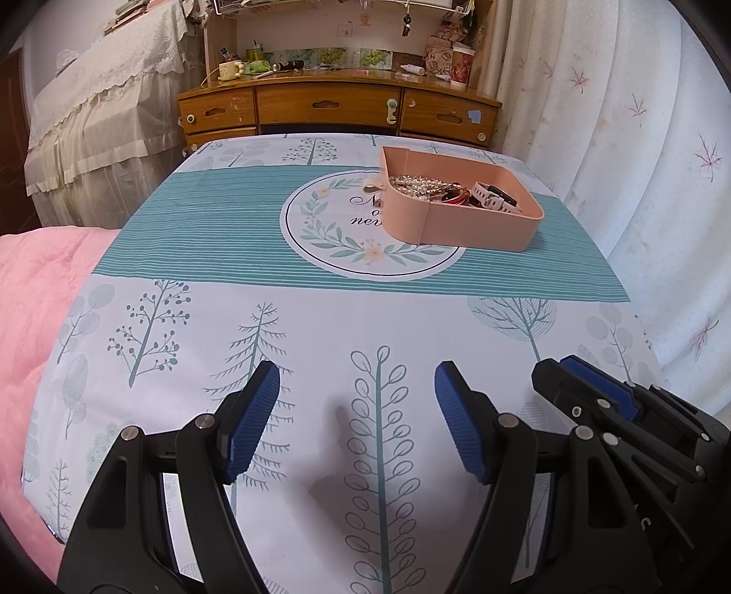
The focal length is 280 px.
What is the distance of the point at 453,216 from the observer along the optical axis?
238 mm

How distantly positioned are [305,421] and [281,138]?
1.563ft

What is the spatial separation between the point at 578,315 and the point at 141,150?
1.33 metres

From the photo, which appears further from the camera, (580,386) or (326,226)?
(326,226)

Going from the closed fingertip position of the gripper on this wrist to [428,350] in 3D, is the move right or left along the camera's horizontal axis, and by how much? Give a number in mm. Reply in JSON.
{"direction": "right", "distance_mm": 49}

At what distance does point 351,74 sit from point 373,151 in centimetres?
62.0

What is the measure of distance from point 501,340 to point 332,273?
14.8cm

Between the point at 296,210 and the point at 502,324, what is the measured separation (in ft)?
0.77

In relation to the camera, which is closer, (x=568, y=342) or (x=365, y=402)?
(x=365, y=402)

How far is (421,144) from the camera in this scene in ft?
1.52

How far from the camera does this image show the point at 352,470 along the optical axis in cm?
13.5

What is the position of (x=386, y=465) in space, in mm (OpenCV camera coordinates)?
(16, 102, 137)

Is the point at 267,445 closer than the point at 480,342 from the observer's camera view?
Yes

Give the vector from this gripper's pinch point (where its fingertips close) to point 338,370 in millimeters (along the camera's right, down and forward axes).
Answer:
(-13, 19, 47)

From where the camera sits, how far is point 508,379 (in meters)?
0.17

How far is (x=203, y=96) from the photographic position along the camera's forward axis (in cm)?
72.7

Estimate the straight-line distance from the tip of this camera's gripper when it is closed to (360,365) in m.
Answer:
0.05

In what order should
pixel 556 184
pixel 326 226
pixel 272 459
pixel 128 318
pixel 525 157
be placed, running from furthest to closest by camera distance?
1. pixel 525 157
2. pixel 556 184
3. pixel 326 226
4. pixel 128 318
5. pixel 272 459

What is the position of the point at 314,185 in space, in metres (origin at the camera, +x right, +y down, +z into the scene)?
(-0.056, -0.127, 0.332)

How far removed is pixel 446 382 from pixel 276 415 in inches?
4.25

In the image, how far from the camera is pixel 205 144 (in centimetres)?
45.2

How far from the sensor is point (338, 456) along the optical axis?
140 mm

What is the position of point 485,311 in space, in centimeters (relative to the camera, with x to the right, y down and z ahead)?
(10.4, 2.0, 21.4)

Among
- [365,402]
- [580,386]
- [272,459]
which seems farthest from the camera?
[365,402]

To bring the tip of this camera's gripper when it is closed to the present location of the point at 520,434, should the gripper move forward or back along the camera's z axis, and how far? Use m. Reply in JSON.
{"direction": "back", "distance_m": 0.068}

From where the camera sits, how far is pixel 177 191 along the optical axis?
0.33 meters

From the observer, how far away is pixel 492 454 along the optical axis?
0.06 meters
